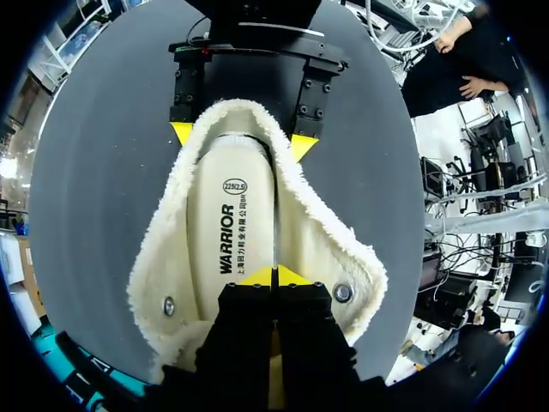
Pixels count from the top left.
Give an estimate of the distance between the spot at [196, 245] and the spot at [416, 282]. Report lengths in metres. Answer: Looks like 0.27 metres.
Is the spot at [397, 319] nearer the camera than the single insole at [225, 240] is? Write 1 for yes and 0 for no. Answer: 0
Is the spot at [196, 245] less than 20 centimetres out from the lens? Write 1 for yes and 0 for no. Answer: 1
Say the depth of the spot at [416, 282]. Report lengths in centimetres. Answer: That's 18 centimetres.
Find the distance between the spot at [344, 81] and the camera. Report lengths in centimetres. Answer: It's roughly 18 centimetres from the lens.
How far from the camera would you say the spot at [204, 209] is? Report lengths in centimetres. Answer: Estimated at 10 centimetres.
